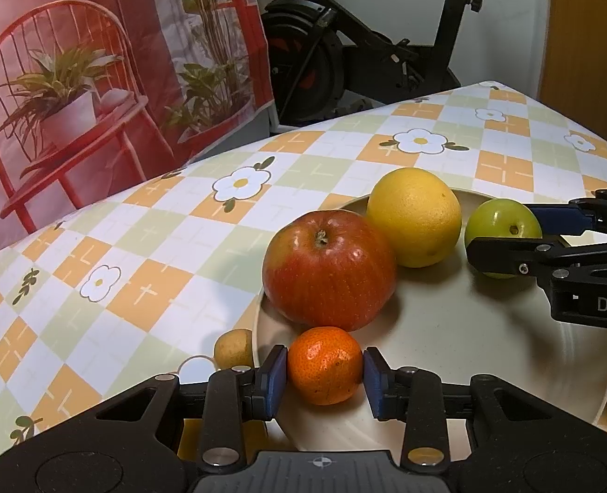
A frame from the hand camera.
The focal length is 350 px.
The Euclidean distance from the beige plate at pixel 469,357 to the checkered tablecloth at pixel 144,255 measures 24.9 centimetres.
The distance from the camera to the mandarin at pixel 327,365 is 13.2 centimetres.
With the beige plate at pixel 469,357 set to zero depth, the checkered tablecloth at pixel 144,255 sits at 10.8 centimetres.
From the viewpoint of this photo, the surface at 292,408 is 14.3 centimetres away.
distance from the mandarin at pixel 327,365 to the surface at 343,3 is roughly 144.5 centimetres
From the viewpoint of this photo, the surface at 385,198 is 18.6 centimetres away.
